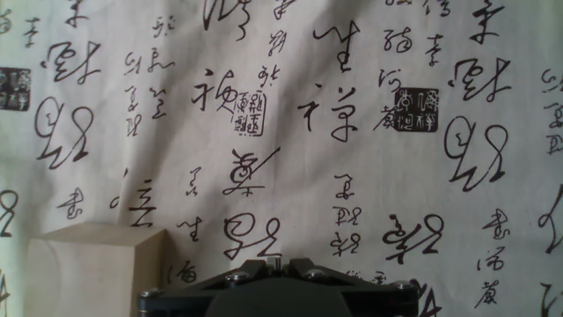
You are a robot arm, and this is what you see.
Say the depth of the surface at (478, 206). Report lengths in centimeters. A rough figure will do. Write numbers in words. twenty-eight centimetres
Can you tell how much farther the camera is from the surface at (179, 167) than from the surface at (114, 282) (centimeters)? A rough figure will do. Write numbers in words. six centimetres
Quick check: how far is the surface at (47, 230) from the surface at (114, 282) (centimeters)? A rough figure will do. Write numbers in words. ten centimetres
